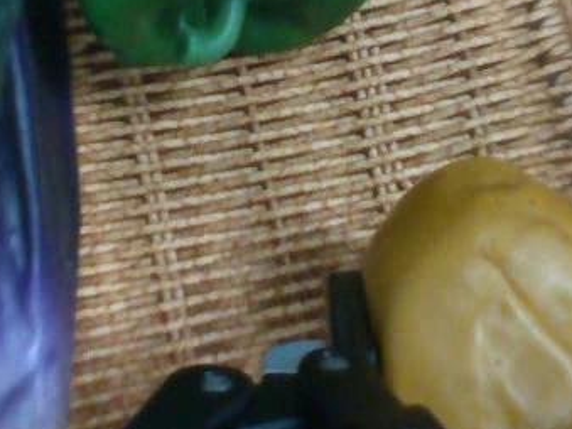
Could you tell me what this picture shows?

A close view of a woven surface with a shiny purple item on the left, part of a green item at the top, a yellowish-brown rounded item on the right, and a dark gripper at the bottom.

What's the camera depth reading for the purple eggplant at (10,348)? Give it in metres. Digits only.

0.219

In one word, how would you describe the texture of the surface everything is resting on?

Woven

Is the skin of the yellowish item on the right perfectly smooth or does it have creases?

It has some creases and dents.

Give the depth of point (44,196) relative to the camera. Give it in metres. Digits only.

0.227

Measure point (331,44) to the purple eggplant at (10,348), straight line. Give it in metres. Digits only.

0.110

